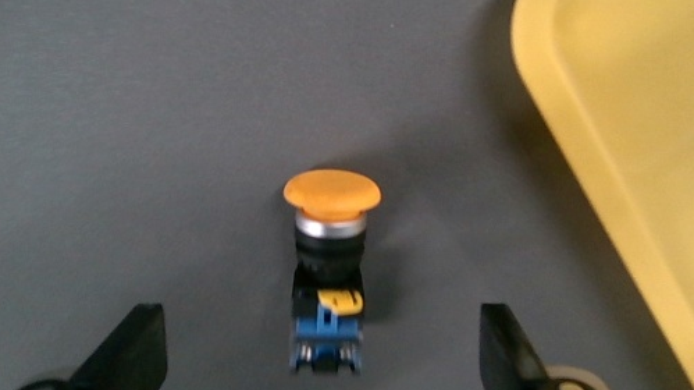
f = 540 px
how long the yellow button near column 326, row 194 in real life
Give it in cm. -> 3.8 centimeters
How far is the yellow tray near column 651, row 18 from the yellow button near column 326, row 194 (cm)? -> 15.3 centimeters
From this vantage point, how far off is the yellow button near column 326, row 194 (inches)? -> 8.4 inches
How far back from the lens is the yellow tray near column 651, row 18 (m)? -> 0.223 meters
